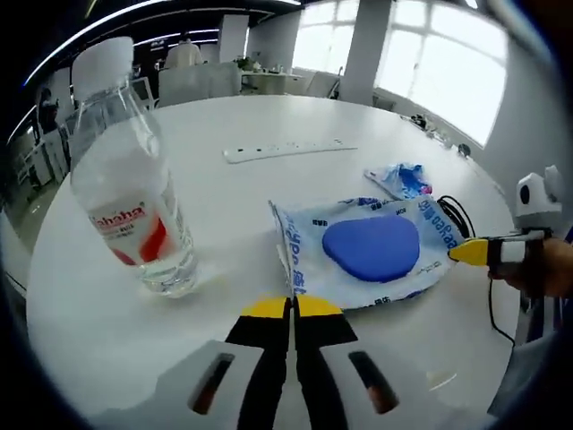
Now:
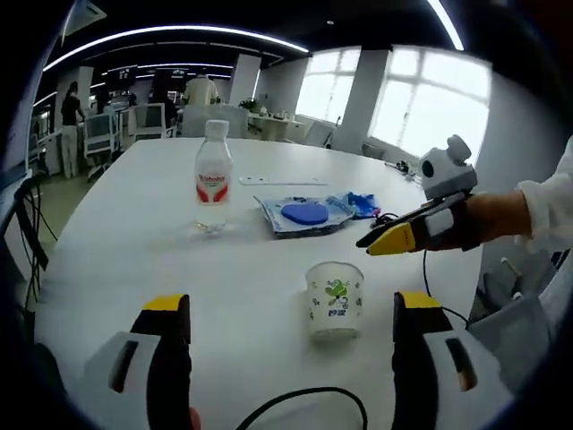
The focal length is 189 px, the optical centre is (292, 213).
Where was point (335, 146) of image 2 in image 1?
[343, 98]
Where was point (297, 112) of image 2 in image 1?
[294, 65]
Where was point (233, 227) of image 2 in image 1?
[213, 267]
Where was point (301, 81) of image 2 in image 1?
[295, 34]
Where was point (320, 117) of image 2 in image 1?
[320, 69]
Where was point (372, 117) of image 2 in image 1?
[378, 68]
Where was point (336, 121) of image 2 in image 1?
[338, 72]
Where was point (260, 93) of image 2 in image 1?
[252, 51]
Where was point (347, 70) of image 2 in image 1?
[346, 19]
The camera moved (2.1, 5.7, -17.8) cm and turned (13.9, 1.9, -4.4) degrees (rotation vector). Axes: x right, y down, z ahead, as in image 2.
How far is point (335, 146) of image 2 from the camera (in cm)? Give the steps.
Match in image 1: (343, 98)
Lens distortion: too large to triangulate
Depth ≈ 155.4 cm
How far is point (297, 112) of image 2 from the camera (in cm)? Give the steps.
Match in image 1: (294, 65)
Lens distortion: too large to triangulate
Depth ≈ 433.7 cm
